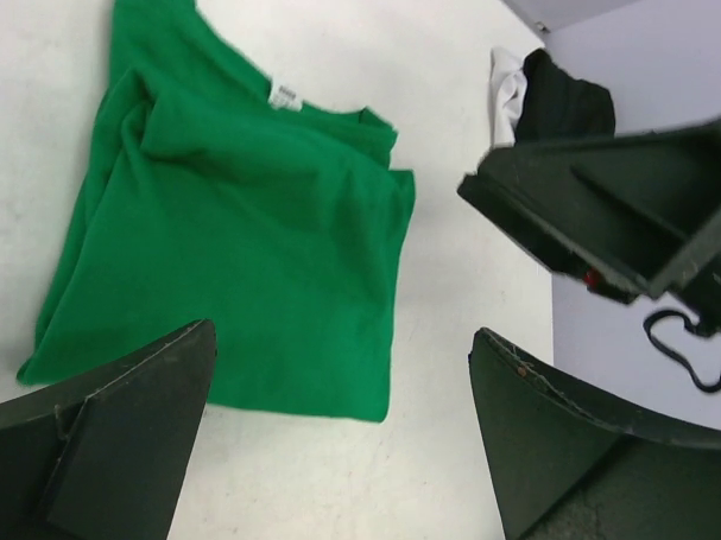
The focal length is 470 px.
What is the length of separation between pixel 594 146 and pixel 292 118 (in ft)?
0.618

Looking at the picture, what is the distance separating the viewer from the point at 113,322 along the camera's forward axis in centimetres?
20.9

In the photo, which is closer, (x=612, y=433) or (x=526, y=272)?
(x=612, y=433)

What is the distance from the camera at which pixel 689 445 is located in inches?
2.24

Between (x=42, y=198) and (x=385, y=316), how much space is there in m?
0.215

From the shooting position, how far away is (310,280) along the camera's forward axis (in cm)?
28.4

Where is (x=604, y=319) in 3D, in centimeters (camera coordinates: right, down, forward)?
(37.9, 7.8, 72.4)

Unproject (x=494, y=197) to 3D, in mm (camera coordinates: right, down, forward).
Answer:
(79, -42, 275)

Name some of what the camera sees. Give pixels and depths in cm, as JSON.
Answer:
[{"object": "green shirt", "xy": [240, 228], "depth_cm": 25.3}]

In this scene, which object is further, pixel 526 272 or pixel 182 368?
pixel 526 272

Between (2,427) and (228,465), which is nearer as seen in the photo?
(2,427)

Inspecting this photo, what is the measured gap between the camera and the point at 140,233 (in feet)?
0.706

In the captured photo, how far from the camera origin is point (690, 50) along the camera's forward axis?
651mm

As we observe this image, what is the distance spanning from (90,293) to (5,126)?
0.271ft

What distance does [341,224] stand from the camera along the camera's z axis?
306 millimetres

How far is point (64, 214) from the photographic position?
21.8 centimetres

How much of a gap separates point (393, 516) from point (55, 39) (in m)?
0.415

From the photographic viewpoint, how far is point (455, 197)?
0.500 m
